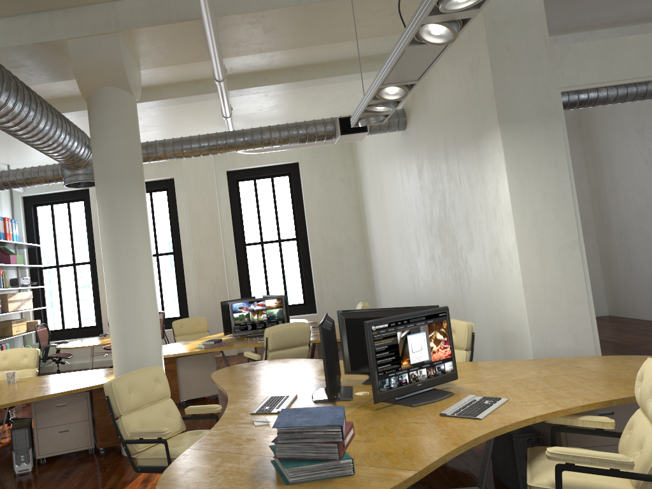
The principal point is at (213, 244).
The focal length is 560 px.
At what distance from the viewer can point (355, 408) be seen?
3.60 m

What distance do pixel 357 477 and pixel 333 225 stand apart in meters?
9.92

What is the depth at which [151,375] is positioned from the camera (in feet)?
14.5

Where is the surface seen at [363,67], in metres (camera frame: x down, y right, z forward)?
(-2.49, 2.11, 7.94)

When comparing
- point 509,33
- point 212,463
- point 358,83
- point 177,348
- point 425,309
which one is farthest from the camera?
point 358,83

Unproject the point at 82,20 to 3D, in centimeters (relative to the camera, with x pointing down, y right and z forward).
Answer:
(-219, -127, 550)

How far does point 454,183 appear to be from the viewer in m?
6.43

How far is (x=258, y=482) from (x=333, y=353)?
1456mm

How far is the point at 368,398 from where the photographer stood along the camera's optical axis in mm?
3806

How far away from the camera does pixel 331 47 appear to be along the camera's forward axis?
7.27 m

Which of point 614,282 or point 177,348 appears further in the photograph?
point 614,282

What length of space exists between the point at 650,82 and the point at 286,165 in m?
6.41

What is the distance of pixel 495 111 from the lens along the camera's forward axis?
5202mm

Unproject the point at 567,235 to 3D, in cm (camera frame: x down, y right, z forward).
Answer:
(-8, 317, 506)

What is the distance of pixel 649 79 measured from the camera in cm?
508

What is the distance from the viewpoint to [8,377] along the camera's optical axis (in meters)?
6.30

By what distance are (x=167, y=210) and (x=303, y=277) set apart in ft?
26.0

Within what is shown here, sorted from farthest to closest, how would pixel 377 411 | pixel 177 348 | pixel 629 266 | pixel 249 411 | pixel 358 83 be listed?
1. pixel 629 266
2. pixel 358 83
3. pixel 177 348
4. pixel 249 411
5. pixel 377 411

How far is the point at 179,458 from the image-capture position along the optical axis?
9.76 feet

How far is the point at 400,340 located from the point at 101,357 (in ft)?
31.5

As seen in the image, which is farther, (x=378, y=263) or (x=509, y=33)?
(x=378, y=263)

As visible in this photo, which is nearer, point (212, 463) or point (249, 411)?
point (212, 463)

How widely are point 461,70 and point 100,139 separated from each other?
380 cm
